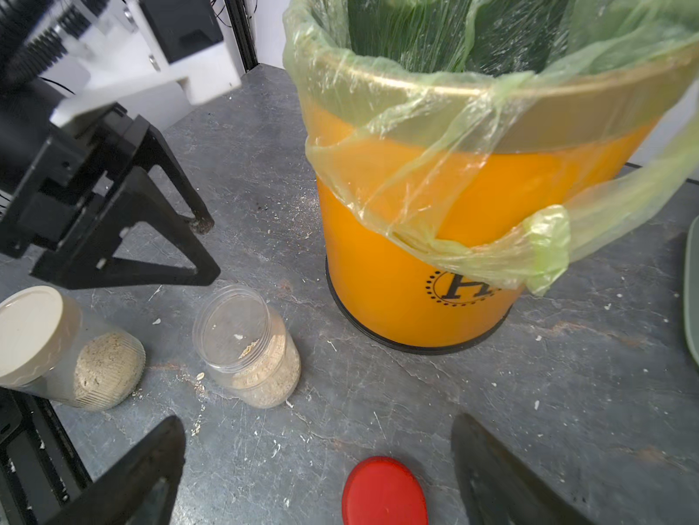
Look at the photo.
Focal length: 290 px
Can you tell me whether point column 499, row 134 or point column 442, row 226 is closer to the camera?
point column 499, row 134
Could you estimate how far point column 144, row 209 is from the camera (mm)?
137 mm
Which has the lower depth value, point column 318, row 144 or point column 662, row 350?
point column 318, row 144
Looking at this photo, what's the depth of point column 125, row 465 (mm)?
65 mm
